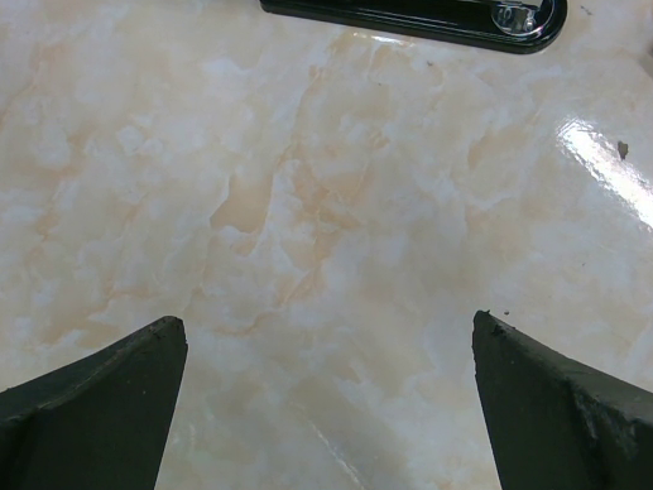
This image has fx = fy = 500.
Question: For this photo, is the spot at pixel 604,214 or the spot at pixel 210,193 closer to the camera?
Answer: spot at pixel 604,214

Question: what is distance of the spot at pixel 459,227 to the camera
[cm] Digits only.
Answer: 24.3

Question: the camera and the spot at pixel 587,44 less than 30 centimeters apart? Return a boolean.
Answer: True

